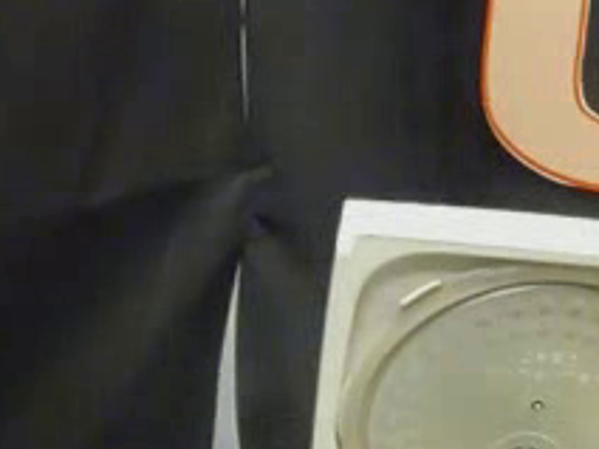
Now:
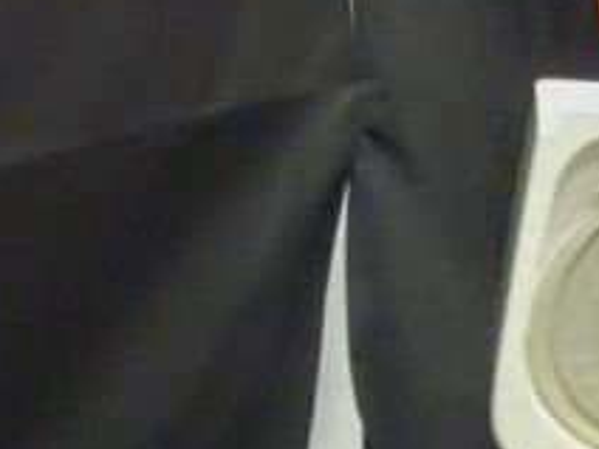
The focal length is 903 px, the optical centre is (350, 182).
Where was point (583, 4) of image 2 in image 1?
[466, 99]
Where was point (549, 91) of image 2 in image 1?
[352, 213]
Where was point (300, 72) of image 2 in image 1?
[191, 159]
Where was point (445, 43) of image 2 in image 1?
[337, 132]
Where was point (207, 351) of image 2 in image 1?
[91, 424]
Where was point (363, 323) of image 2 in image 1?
[251, 401]
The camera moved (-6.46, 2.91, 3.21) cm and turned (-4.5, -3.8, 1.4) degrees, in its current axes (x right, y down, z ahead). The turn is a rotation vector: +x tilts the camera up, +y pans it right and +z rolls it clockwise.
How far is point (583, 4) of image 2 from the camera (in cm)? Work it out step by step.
Match in image 1: (466, 99)
Lens distortion: too large to triangulate
Estimated depth ~ 97.4 cm
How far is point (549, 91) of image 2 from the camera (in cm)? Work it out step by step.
Match in image 1: (352, 213)
Lens distortion: too large to triangulate
Estimated depth ~ 43.6 cm
